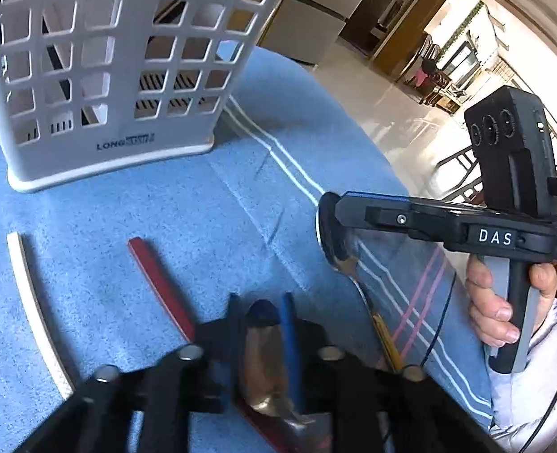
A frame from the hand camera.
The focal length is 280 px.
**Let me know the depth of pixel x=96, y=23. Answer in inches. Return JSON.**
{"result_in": 2.5}

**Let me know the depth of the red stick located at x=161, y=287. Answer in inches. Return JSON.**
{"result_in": 4.5}

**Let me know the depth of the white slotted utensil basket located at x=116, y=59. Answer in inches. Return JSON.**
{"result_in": 3.3}

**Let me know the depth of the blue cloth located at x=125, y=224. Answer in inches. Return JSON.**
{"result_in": 4.9}

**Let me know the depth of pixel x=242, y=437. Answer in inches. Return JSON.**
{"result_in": 3.8}

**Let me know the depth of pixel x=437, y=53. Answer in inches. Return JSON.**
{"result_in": 128.1}

